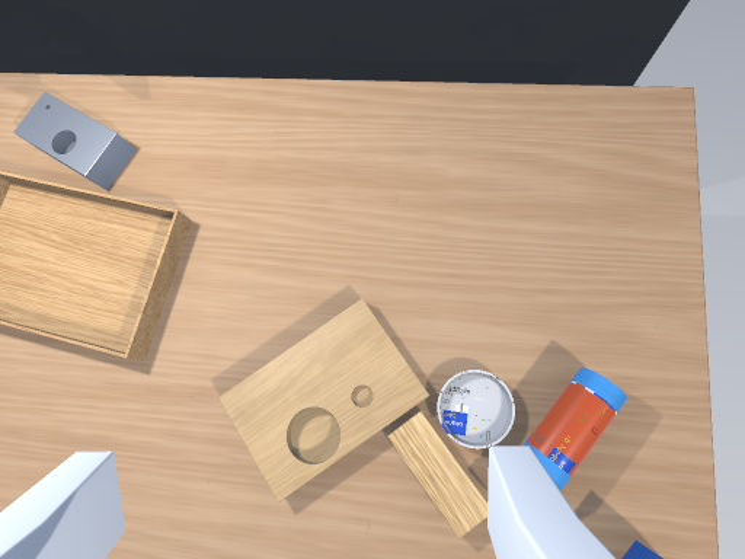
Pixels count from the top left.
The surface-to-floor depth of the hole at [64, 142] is 0.021 meters.
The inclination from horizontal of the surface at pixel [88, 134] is 0°.
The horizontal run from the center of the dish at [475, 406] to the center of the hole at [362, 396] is 0.100 meters.
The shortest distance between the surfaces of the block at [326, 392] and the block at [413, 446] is 0.006 meters.
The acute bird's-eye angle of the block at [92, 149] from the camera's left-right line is 31°.
